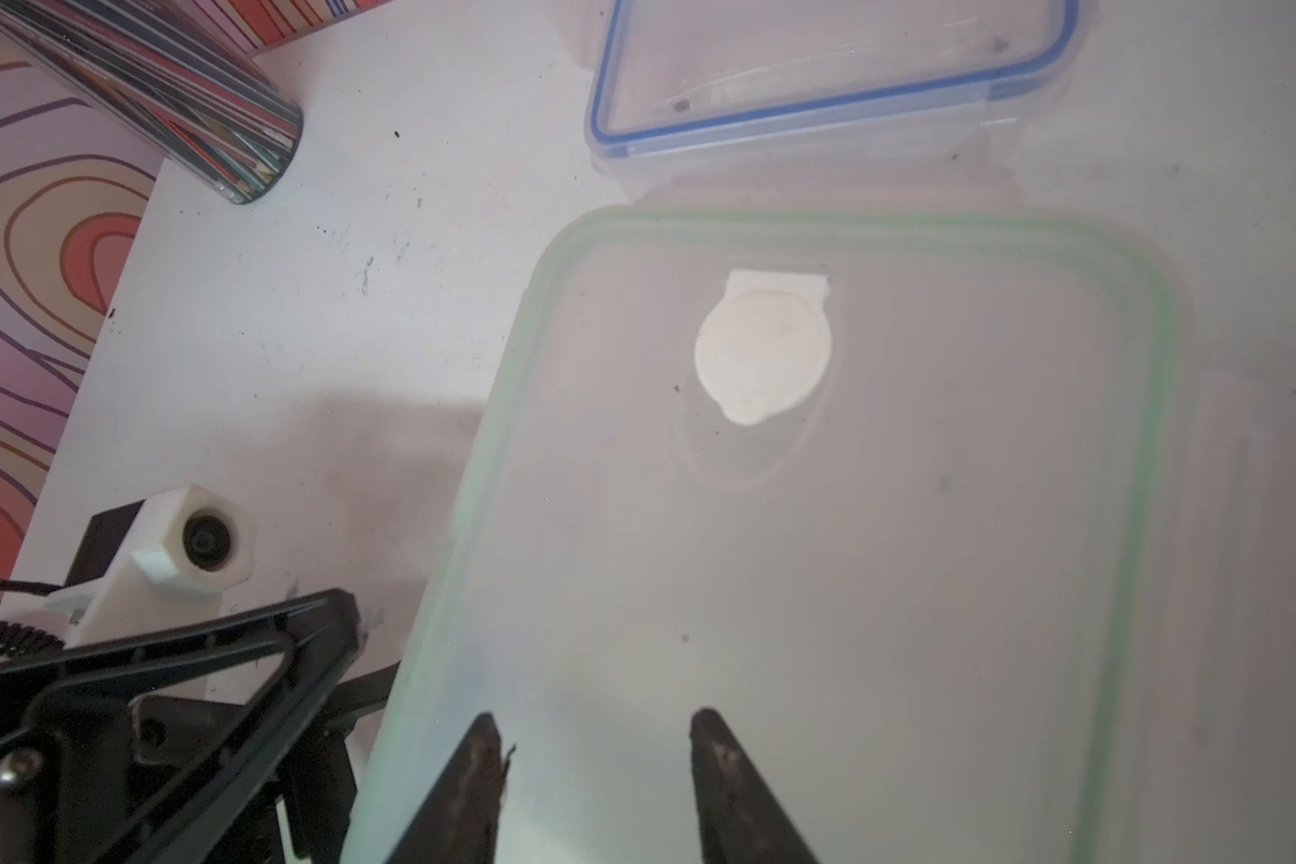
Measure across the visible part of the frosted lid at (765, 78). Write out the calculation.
Real span: about 17.9 cm
Opposite edges: (595, 78), (1047, 78)
Span in pixels = 1047 - 595 = 452 px
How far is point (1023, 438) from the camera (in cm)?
14.5
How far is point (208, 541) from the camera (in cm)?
19.1
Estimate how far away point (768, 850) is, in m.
0.063
